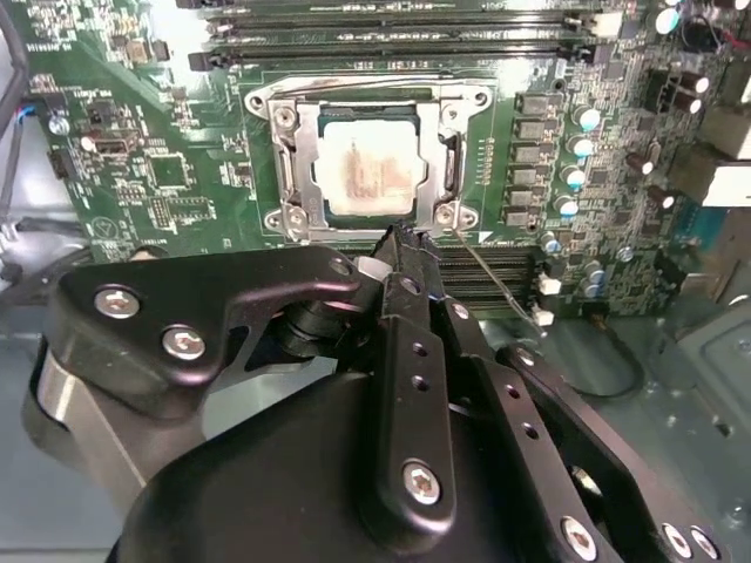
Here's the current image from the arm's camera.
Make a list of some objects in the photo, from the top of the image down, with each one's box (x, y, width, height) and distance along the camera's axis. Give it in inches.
green motherboard: [12, 0, 719, 316]; 7.9 in
black RAM slot: [207, 11, 364, 19]; 6.9 in
black RAM slot: [189, 40, 374, 32]; 7.1 in
metal CPU socket: [246, 76, 246, 164]; 7.8 in
silver capacitor: [571, 106, 30, 27]; 7.5 in
silver capacitor: [566, 135, 29, 23]; 7.7 in
silver capacitor: [554, 195, 25, 24]; 8.4 in
black cable: [15, 217, 69, 21]; 9.6 in
silver capacitor: [540, 231, 22, 22]; 8.8 in
silver capacitor: [584, 260, 21, 25]; 9.2 in
silver capacitor: [580, 279, 21, 20]; 9.4 in
black cable: [568, 314, 80, 87]; 8.4 in

